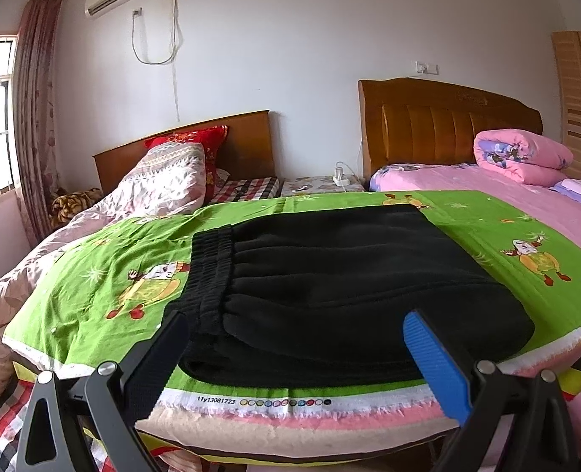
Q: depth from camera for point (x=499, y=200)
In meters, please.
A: Maybe 0.531 m.
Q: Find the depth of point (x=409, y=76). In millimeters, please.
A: Roughly 1422 mm.
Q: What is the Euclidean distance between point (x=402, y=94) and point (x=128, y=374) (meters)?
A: It's about 1.814 m.
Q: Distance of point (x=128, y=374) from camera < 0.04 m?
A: no
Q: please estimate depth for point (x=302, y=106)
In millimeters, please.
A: About 1559 mm from the camera.
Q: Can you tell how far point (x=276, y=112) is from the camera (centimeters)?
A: The depth is 157.7 cm.
